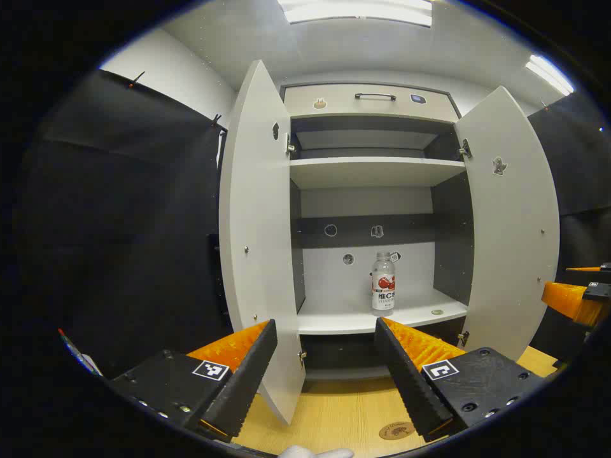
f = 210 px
Input: Can you tell how far pixel <260, 350> is from the camera? Answer in mm.
Output: 110
Input: Can you tell how far the cabinet near <372, 102> is from the camera? Answer in mm.
Output: 401
Input: Can you tell how far the bottle near <383, 282> is from the camera? Answer in mm.
Output: 450
Input: Can you tell how far pixel <245, 231> is from the camera? Answer in mm.
Output: 223
Input: Can you tell how far pixel <440, 98> is from the camera? Answer in mm.
Output: 369
Input: Can you tell how far pixel <239, 338> is from the camera? Answer in mm.
Output: 118
Input: Depth estimate for pixel <282, 265>, please. Answer in mm.
Output: 360
